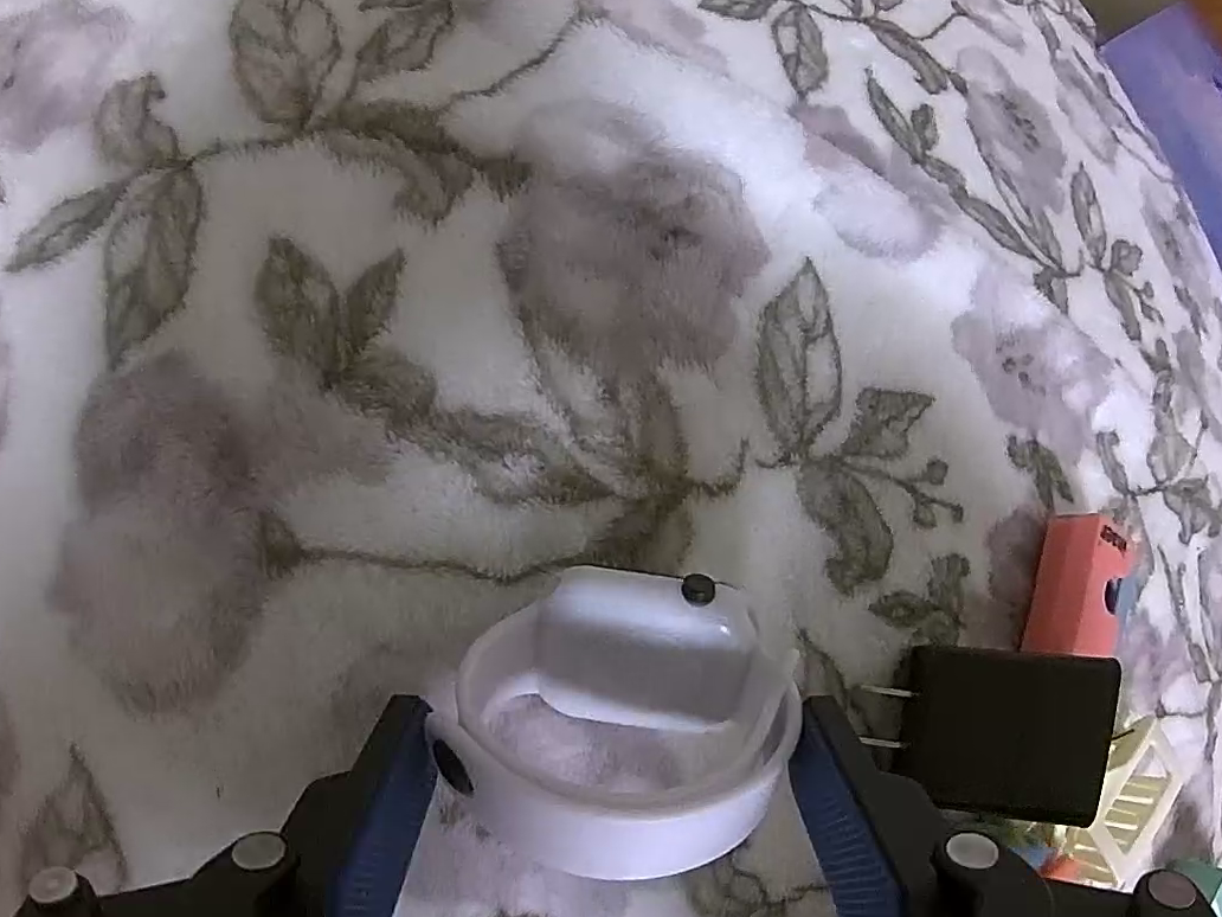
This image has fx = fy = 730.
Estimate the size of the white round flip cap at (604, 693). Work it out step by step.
True size: about 5.2 cm
Opposite edges: (540, 600), (718, 858)
Size in pixels = sqrt((718 - 540)^2 + (858 - 600)^2) = 313 px
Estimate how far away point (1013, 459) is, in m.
0.192
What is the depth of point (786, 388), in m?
0.164
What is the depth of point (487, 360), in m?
0.139
